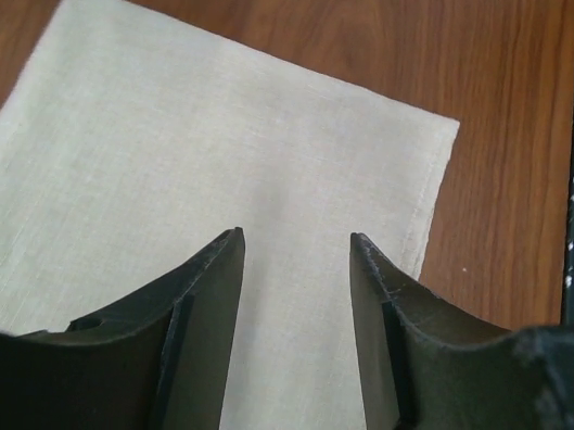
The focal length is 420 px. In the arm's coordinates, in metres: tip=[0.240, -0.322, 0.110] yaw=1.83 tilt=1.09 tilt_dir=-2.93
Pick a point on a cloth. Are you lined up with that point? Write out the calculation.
Cloth: at (147, 136)
Going straight down, the gripper lands at: (285, 257)
Gap right in the image ≈ -0.082 m
Gap up in the image ≈ 0.067 m
Image right, in the arm's axes = (cos(yaw), sin(yaw)) = (cos(1.83), sin(1.83)) = (-0.256, 0.967)
Image up, in the arm's axes = (-sin(yaw), cos(yaw)) = (-0.967, -0.256)
Move = gap right × image right + gap up × image up = -0.082 × (-0.256, 0.967) + 0.067 × (-0.967, -0.256) = (-0.044, -0.096) m
New position = tip + move = (0.240, -0.322) + (-0.044, -0.096) = (0.196, -0.418) m
Distance to move = √((-0.044)² + (-0.096)²) = 0.106 m
Lined up (within 0.02 m)? 0.106 ≥ 0.02, so no
